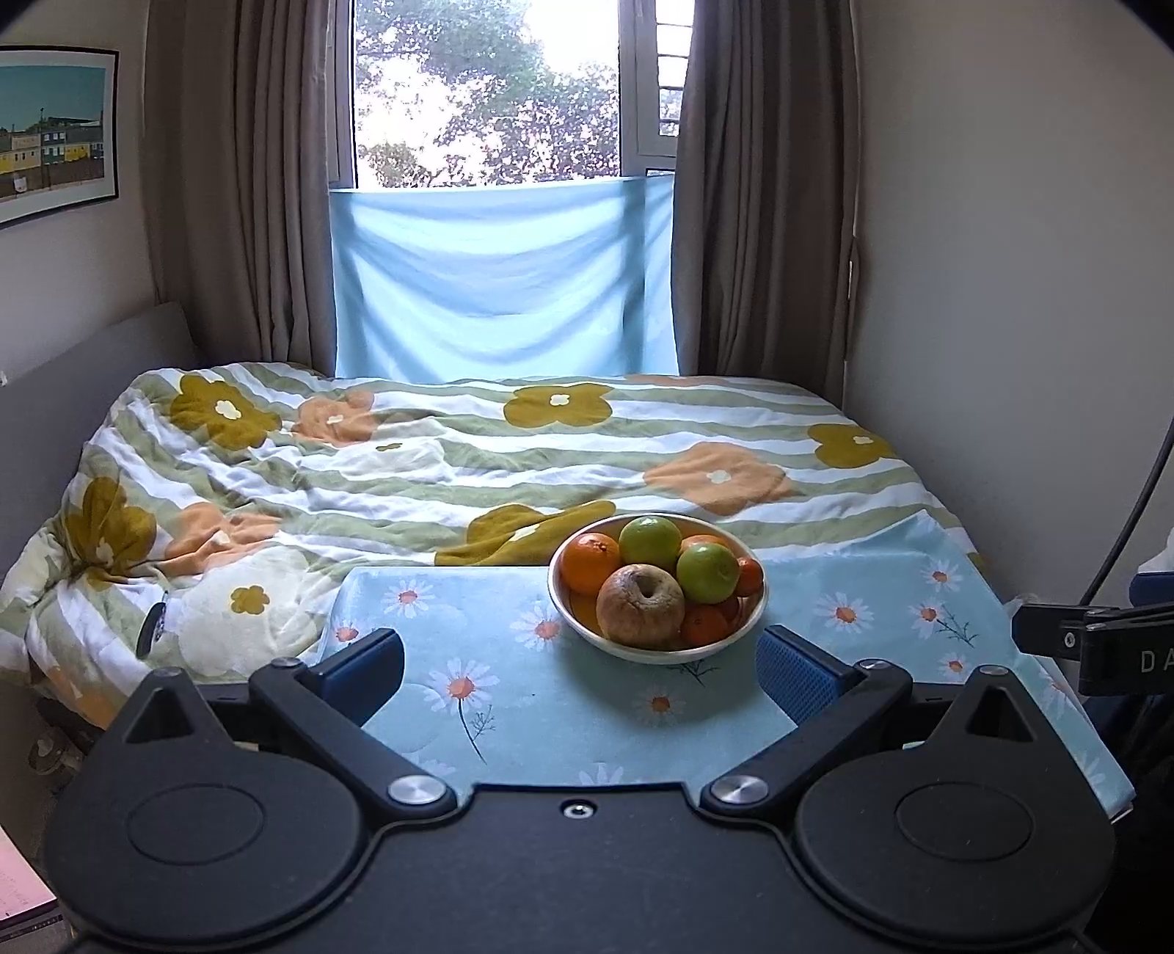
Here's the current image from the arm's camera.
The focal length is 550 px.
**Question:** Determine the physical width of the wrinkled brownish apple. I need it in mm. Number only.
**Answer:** 71

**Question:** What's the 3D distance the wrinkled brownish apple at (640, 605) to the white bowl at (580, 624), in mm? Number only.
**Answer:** 55

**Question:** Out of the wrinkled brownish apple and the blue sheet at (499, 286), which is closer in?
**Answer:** wrinkled brownish apple

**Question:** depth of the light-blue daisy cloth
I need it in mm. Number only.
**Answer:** 424

